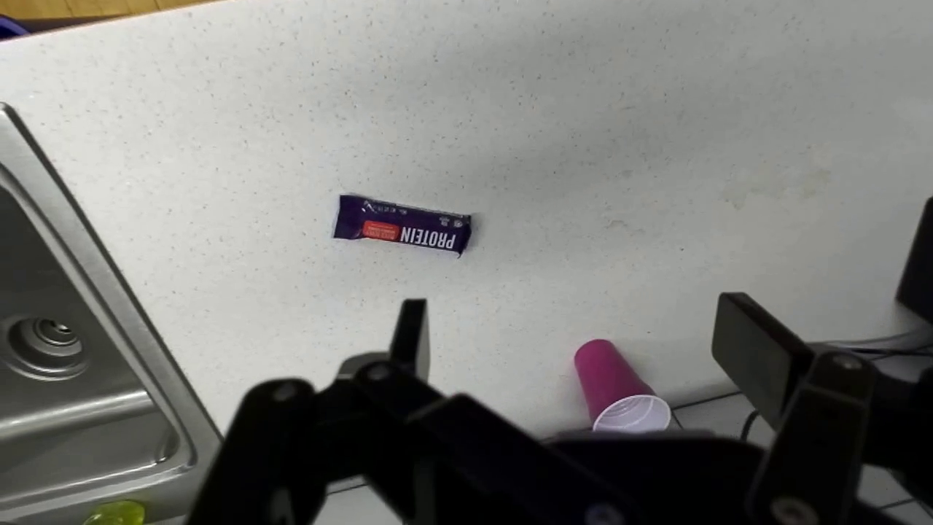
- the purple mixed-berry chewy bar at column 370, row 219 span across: 0.038 meters
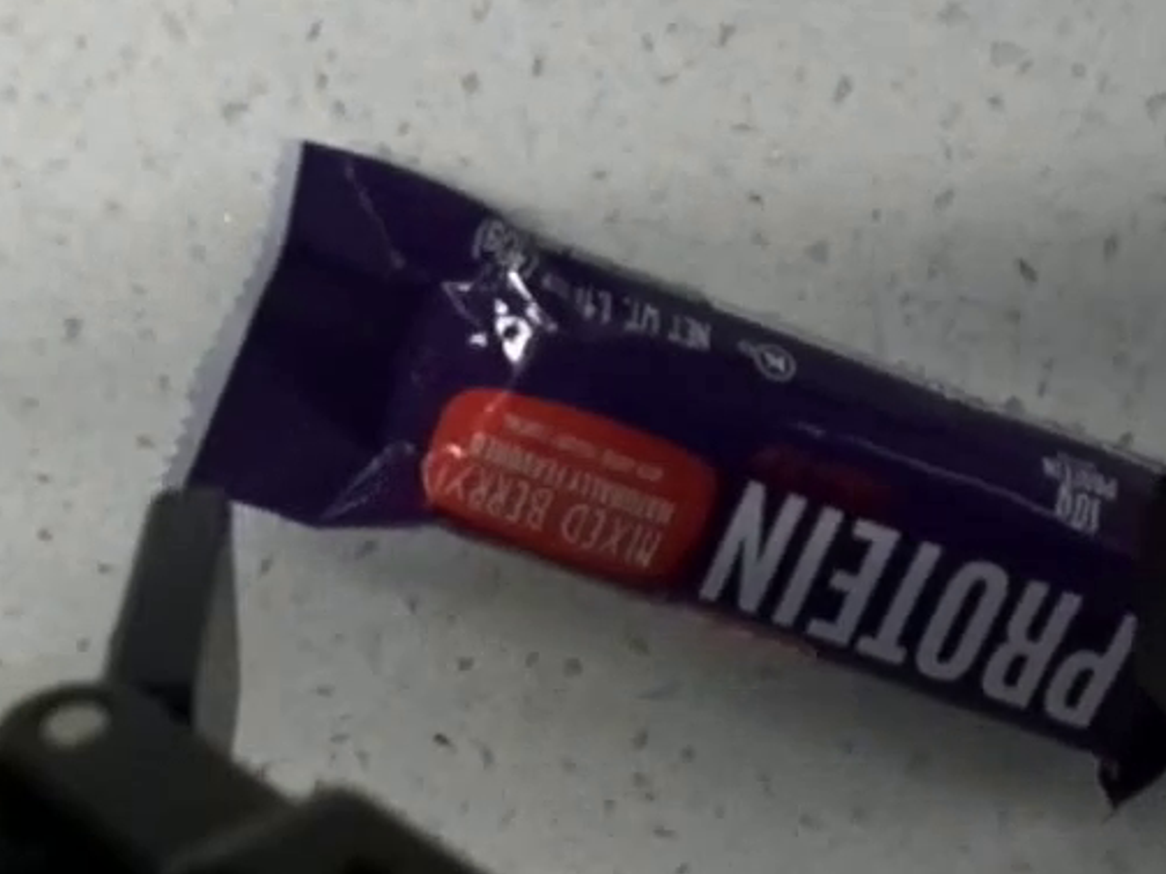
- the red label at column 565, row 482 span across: 0.020 meters
